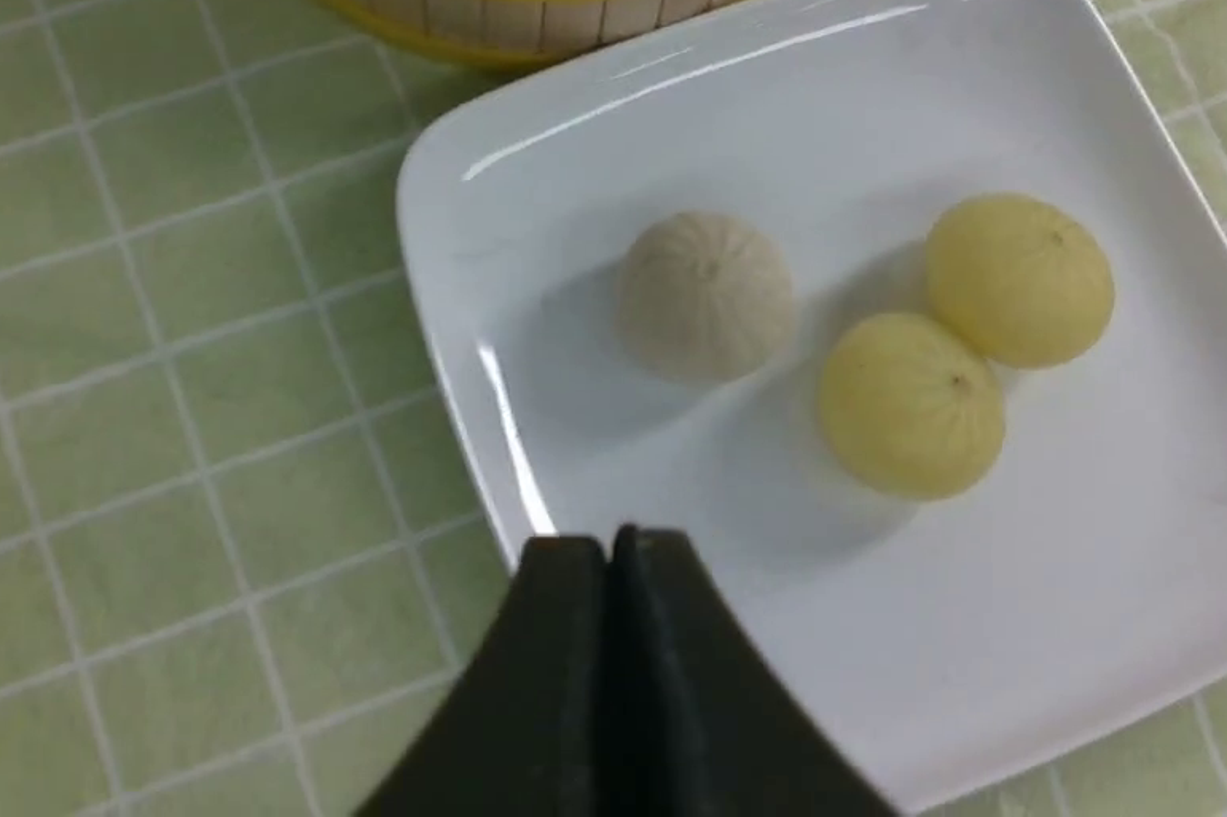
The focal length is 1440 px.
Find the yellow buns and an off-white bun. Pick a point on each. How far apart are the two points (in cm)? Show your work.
Yellow buns: pixel (910, 406), depth ≈ 40.6 cm
Off-white bun: pixel (706, 295), depth ≈ 40.9 cm
Gap in the image plane ≈ 6.5 cm
Depth gap = 40.9 − 40.6 = 0.3 cm
Straight-line distance = √(gap in the image plane² + depth gap²) = √(6.5² + 0.3²) = 6.5 cm
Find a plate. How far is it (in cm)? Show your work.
Position in the image: (1172, 531)
Opposite edges: (502, 546), (1218, 226)
Size in the image = √((1218 − 502)² + (546 − 226)²) = 784 px
True size ≈ 24.8 cm
Depth = focal length × true size ÷ size in the image = 1440 × 24.8 ÷ 784 = 45.6 cm
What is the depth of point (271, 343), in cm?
44.5
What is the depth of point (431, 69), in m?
0.476
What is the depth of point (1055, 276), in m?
0.421
